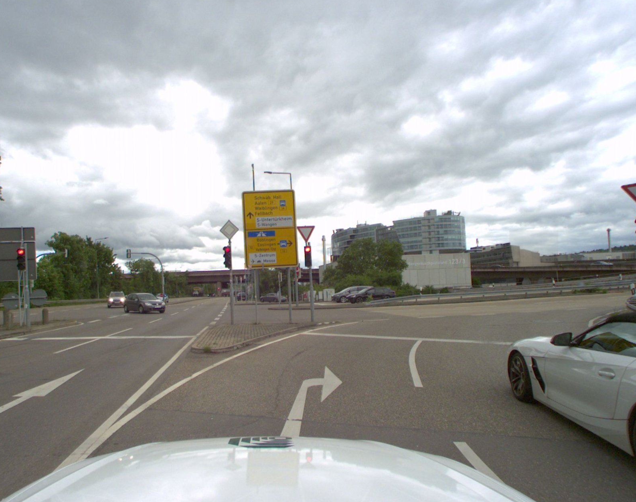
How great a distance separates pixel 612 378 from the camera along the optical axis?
370cm

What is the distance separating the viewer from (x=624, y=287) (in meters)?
39.3

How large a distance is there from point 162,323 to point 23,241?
280 inches

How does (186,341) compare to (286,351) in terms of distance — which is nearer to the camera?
(286,351)

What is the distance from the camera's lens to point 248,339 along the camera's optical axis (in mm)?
10751

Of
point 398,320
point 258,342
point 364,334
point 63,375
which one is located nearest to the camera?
point 63,375

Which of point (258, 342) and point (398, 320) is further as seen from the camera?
point (398, 320)

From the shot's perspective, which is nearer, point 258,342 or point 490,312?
point 258,342

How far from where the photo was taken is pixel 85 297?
2256 inches

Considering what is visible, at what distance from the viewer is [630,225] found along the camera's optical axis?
13.9 metres

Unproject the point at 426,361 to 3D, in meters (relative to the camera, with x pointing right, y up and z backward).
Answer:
(2.15, -2.25, -8.28)

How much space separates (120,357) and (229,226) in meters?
8.89

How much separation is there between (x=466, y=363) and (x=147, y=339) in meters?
8.98

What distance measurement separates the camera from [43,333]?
13.4 meters

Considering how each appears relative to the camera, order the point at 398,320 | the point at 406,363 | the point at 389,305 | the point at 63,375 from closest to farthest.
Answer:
the point at 63,375 < the point at 406,363 < the point at 398,320 < the point at 389,305

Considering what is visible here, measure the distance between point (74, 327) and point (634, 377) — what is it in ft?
61.0

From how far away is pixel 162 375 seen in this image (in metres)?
6.62

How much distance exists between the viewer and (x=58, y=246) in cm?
4920

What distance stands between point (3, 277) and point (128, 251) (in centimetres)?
2934

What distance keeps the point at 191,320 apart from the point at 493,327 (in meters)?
13.6

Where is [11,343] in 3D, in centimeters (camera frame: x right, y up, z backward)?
(-952, -279, -1049)

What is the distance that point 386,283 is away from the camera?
59.1 m

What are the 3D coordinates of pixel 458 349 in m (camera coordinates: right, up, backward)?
(3.25, -2.35, -9.79)
